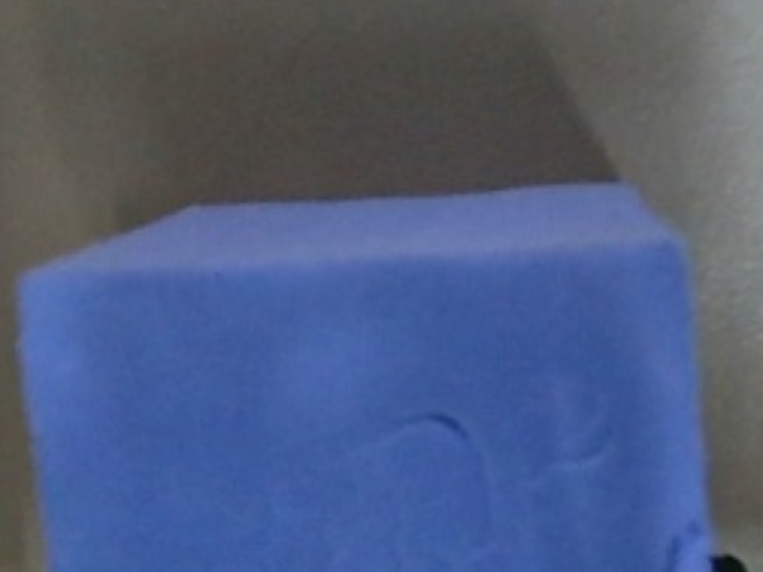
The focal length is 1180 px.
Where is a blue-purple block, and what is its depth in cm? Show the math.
Position in the image: (370, 461)
Opposite edges: (49, 563), (702, 525)
Apparent size = sqrt((702 - 49)^2 + (563 - 525)^2) = 654 px
Actual size ≈ 6.0 cm
Depth = focal length * actual size / apparent size = 1180 * 6.0 / 654 = 10.8 cm
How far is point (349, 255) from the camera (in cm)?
10.5
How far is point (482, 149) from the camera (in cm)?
15.5
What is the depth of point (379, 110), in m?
0.156
